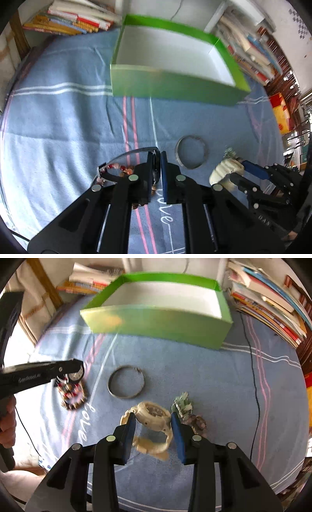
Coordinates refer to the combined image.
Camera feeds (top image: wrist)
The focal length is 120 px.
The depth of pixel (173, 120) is 207 mm.
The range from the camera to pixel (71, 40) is 209 mm.
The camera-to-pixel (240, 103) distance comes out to 279 mm.
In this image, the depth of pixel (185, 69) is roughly 257 mm.
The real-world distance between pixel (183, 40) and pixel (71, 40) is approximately 320 mm.
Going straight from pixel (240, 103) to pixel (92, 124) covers 363 mm.
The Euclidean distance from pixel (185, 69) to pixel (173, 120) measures 139 mm.
